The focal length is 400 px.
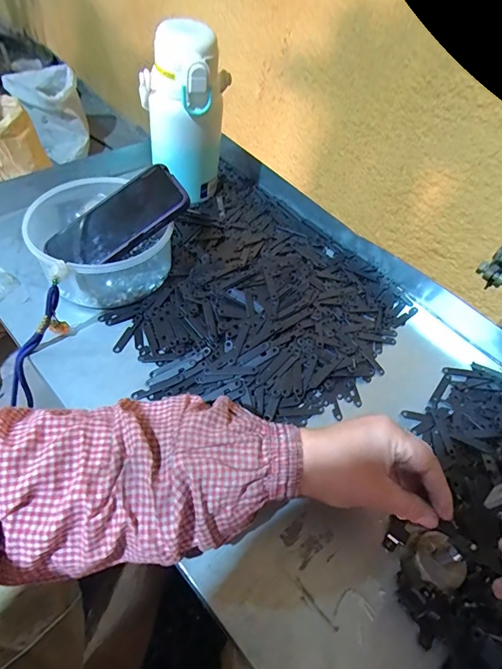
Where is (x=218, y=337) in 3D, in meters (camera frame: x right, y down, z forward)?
(-0.034, 0.003, 0.413)

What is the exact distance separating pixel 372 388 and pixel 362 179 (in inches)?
42.28

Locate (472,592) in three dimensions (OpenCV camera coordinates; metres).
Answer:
(0.171, 0.199, 0.311)

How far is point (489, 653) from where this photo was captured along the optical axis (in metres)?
0.28

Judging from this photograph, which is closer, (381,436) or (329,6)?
(381,436)

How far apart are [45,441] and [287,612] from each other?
21.2 centimetres

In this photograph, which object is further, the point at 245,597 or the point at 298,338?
the point at 298,338

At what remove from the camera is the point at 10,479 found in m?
0.25

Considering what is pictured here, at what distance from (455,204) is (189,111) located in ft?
3.06

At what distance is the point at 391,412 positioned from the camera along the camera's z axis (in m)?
0.41

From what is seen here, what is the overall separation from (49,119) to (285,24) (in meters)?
1.20

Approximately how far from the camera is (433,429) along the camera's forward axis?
0.40m

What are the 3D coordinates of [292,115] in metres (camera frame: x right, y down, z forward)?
(0.143, -0.759, 1.399)

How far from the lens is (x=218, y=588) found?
29.9cm

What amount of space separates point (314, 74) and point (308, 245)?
1.01m

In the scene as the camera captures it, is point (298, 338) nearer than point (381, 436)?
No

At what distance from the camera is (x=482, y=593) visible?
0.31 m

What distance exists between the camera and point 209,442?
0.28 metres

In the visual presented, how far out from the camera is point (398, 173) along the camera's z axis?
120.6cm

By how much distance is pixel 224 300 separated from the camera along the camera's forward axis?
44.0cm

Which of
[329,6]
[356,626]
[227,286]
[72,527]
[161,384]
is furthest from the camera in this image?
[329,6]

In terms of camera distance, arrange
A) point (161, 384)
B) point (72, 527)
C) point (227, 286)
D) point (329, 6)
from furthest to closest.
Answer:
point (329, 6)
point (227, 286)
point (161, 384)
point (72, 527)

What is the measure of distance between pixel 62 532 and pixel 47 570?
0.04 meters
